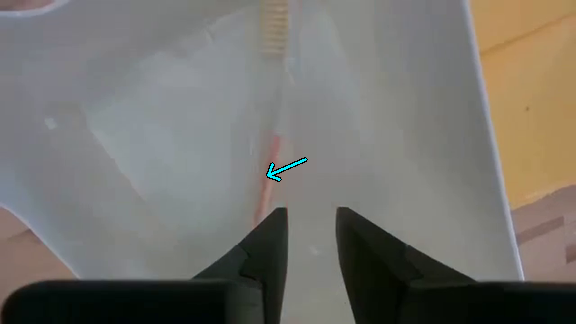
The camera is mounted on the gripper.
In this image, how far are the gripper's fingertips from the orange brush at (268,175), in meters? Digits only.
0.056
